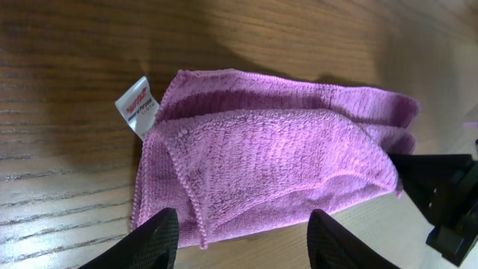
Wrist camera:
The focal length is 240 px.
The white tag lies ahead of the gripper tips, along the gripper axis, by 0.06 m.
The gripper's remaining advance to be level with the purple cloth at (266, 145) is 0.08 m.
With respect to the gripper tips, the lateral displacement of the white tag is 0.06 m left.
For the fingers to line up with the purple cloth, the hand should shift 0.02 m right.
